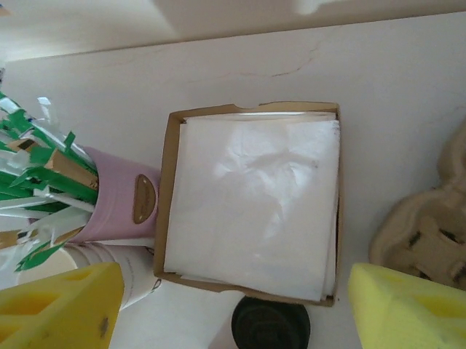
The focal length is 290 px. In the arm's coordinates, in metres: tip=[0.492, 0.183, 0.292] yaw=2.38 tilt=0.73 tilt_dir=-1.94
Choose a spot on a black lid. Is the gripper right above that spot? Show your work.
Black lid: at (271, 326)
Where the gripper would land: (304, 245)
Gap right in the picture ≈ -0.039 m
Gap up in the picture ≈ -0.087 m
Picture right, in the arm's axes = (cos(yaw), sin(yaw)) = (cos(2.38), sin(2.38)) = (-0.724, 0.690)
Picture up, in the arm's axes = (-sin(yaw), cos(yaw)) = (-0.690, -0.724)
Move = gap right × picture right + gap up × picture up = -0.039 × (-0.724, 0.690) + (-0.087) × (-0.690, -0.724) = (0.088, 0.036) m
Goal = tip + move = (0.492, 0.183) + (0.088, 0.036) = (0.580, 0.219) m
Length of the move = √(0.088² + 0.036²) = 0.095 m
Lined up (within 0.02 m)? 0.095 ≥ 0.02, so no
